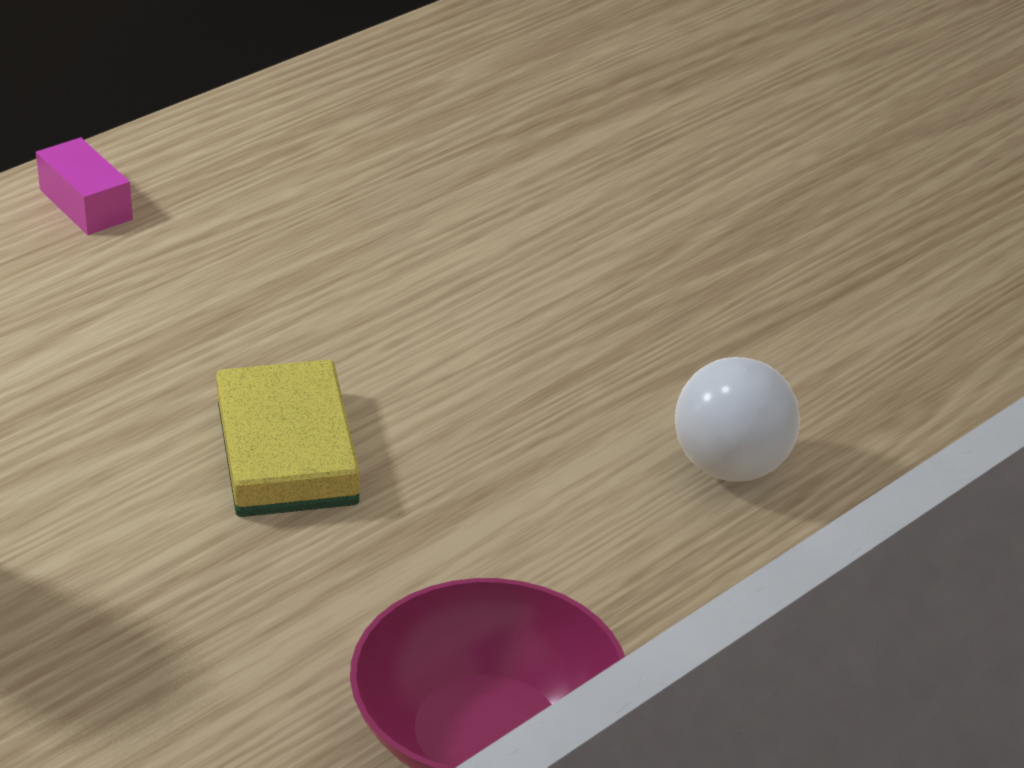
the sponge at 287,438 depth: 118 centimetres
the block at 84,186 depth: 136 centimetres
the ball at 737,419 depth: 115 centimetres
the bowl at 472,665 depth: 107 centimetres
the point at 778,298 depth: 134 centimetres
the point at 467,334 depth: 130 centimetres
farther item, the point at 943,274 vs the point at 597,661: the point at 943,274
